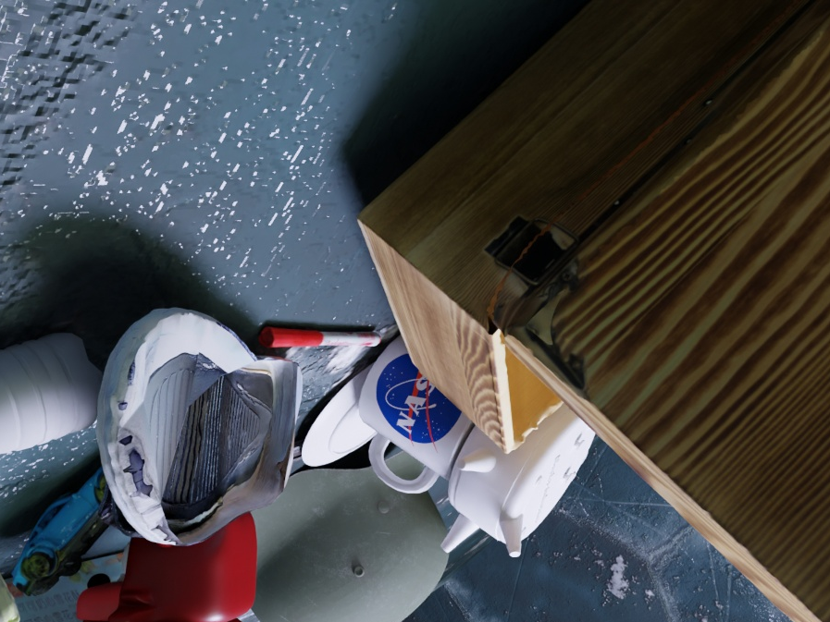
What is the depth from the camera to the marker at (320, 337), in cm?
56.4
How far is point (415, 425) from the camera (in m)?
0.63
